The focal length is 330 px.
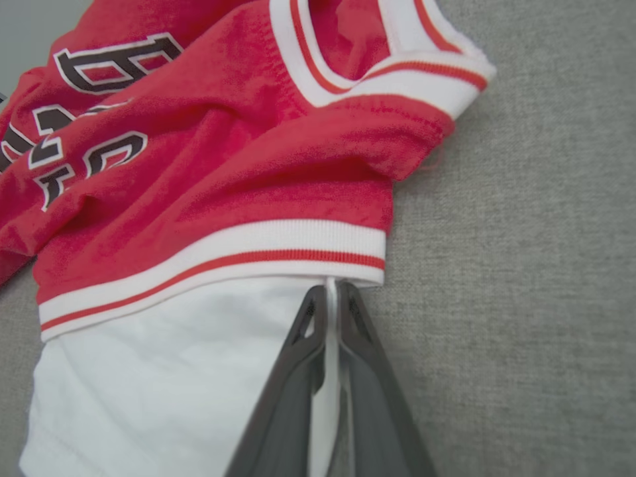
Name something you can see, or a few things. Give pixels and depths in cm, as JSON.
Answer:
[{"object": "white sleeve", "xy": [169, 371], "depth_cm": 11.2}]

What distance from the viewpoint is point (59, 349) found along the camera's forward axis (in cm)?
13.3

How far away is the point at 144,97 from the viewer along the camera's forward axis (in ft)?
0.434

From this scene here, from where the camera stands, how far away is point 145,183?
0.141 meters

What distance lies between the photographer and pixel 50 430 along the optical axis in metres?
0.122

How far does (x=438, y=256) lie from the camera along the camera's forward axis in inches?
3.88

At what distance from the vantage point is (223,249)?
0.356 feet

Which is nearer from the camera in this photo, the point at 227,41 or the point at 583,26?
the point at 583,26

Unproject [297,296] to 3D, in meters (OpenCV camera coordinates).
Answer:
(-0.006, 0.018, 0.099)

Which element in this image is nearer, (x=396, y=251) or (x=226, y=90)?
(x=396, y=251)

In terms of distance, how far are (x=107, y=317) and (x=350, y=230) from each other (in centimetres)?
10.1

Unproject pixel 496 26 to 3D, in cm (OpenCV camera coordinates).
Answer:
(6.8, -8.1, 12.0)

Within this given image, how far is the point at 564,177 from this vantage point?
0.093 m

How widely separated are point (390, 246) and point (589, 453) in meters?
0.069

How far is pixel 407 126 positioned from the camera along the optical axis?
90 millimetres

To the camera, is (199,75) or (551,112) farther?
(199,75)

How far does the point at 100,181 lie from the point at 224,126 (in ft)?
0.195

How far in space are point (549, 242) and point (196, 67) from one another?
140 millimetres
